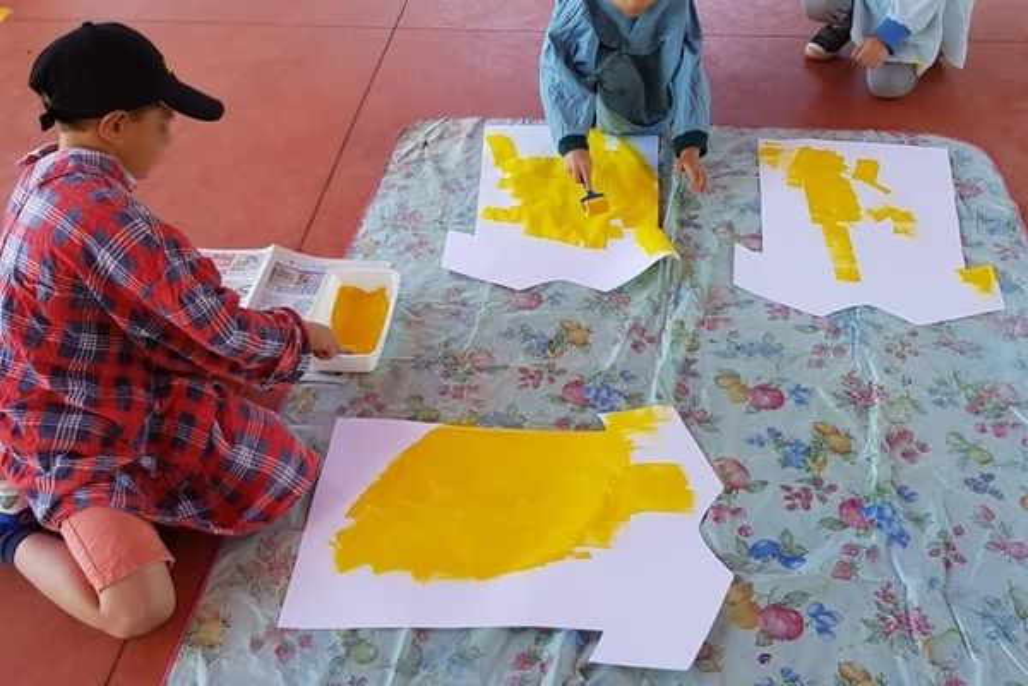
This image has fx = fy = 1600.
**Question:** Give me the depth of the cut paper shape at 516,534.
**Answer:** 209 cm.

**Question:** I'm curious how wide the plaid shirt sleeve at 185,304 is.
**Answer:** 14 cm.

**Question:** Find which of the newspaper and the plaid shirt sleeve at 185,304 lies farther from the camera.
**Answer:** The newspaper.

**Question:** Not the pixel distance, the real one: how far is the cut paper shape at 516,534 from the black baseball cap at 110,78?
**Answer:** 77 cm.

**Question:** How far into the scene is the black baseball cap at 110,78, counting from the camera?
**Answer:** 194 cm.

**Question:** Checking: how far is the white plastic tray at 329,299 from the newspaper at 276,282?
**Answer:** 10 cm.

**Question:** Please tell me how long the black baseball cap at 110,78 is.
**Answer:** 23 cm.

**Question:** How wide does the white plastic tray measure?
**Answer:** 12 cm.

